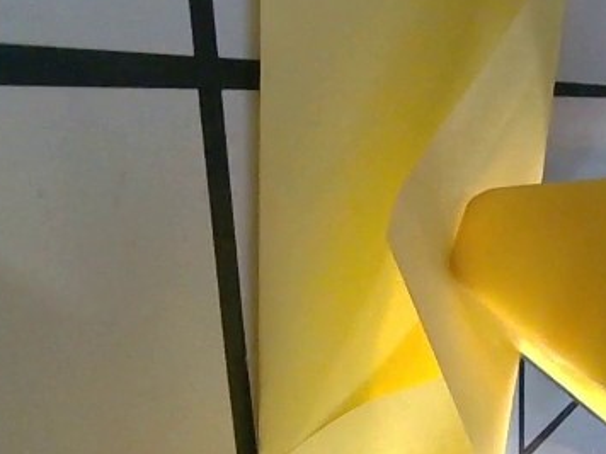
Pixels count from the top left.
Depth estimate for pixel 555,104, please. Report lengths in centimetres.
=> Roughly 18.1 centimetres.
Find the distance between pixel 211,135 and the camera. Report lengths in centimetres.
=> Roughly 9.2 centimetres.
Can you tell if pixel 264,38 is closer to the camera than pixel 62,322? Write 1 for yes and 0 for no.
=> 0
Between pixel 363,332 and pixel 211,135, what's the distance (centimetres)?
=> Roughly 4.6 centimetres.
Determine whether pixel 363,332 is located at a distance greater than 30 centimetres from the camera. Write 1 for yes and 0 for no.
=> 0
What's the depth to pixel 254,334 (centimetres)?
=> Roughly 9.8 centimetres.
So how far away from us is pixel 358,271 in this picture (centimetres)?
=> Roughly 11.6 centimetres.
